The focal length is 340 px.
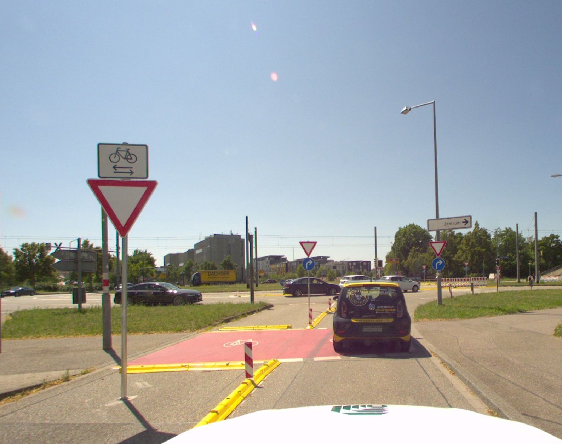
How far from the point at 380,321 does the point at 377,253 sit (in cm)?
4598

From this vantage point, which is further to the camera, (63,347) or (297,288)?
(297,288)

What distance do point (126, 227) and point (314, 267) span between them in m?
11.7

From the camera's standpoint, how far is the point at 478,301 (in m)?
14.9

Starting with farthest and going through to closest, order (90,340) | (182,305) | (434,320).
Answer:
(182,305) > (434,320) > (90,340)

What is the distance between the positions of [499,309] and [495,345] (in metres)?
7.73

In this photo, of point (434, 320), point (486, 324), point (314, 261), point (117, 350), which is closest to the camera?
point (117, 350)

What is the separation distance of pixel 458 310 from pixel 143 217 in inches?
450

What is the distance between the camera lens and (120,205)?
523 centimetres

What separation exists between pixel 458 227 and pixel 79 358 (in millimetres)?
14019

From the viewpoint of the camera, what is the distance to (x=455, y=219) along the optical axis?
14595mm

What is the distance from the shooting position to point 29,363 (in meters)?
7.43

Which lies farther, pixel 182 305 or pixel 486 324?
pixel 182 305

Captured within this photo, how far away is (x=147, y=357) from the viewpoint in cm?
716

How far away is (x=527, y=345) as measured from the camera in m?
5.58

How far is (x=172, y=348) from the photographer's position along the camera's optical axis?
786 cm

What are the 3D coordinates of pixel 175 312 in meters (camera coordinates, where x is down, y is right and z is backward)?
(3.87, -4.28, -15.40)

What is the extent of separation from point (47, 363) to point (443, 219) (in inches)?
566

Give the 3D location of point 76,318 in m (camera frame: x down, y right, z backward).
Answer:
(3.67, -7.32, -14.23)

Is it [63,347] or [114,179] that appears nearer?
[114,179]

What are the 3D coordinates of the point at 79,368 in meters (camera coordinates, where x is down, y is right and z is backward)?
(2.47, -3.28, -6.32)

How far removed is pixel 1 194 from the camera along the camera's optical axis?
9.68m

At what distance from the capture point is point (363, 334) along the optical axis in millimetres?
6101
